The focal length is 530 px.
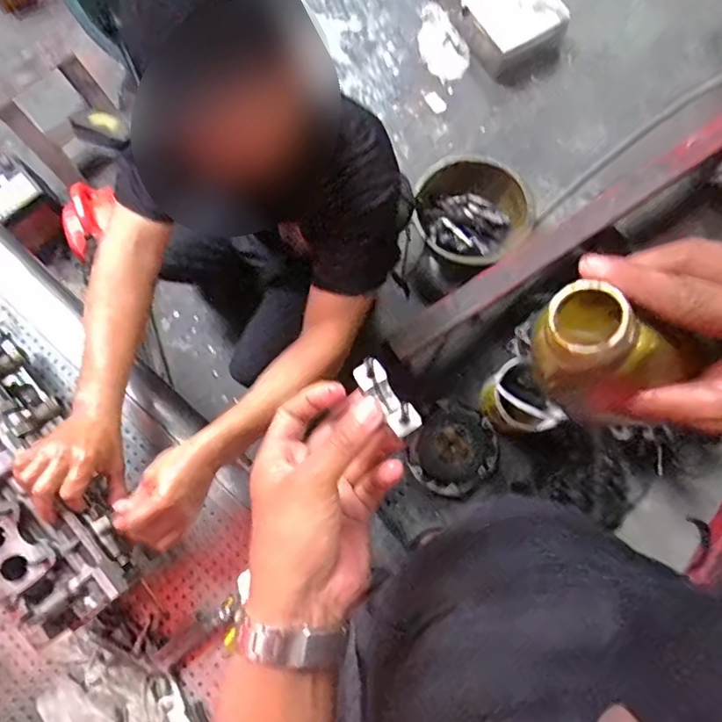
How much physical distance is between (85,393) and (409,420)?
0.553 metres

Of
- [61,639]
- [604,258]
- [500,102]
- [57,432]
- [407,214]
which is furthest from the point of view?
[500,102]

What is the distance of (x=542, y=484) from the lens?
145.9 centimetres

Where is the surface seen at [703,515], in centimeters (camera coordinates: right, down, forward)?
(88.8, 40.0, 137.9)

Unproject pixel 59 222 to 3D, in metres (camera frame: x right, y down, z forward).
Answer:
(-0.858, -0.394, 1.513)

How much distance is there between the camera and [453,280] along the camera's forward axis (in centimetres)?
157.7

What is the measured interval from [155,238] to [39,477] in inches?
14.36

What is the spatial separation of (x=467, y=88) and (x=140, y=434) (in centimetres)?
148.4

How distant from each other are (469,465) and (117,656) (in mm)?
955

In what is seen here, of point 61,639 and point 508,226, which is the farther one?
point 508,226

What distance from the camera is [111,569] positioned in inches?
25.18

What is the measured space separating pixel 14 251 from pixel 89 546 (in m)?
0.596

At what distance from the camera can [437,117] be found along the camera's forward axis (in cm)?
169.7

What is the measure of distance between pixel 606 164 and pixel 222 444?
158.0cm

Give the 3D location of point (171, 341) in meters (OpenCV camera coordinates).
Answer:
(-0.560, -0.058, 1.573)

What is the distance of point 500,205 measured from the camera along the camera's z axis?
1551 millimetres

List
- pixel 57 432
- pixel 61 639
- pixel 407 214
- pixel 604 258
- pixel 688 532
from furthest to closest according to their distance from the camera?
pixel 688 532 → pixel 407 214 → pixel 61 639 → pixel 57 432 → pixel 604 258

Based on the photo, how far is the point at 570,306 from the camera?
32.7cm

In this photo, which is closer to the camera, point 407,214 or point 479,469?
point 407,214

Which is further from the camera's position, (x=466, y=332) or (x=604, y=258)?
(x=466, y=332)

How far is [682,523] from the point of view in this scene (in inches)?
54.40

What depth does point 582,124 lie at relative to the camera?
169.1 centimetres

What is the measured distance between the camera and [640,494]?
55.44 inches
